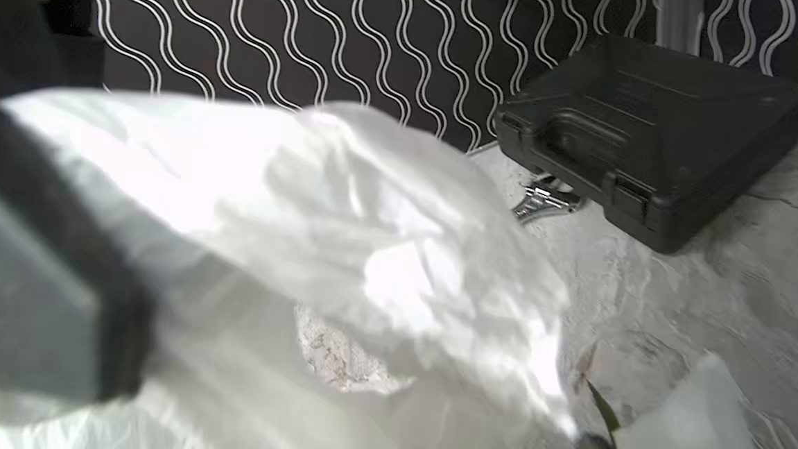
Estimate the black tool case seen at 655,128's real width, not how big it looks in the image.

I'd say 8.9in.

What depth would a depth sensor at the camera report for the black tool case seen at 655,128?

Somewhere near 16.9in.

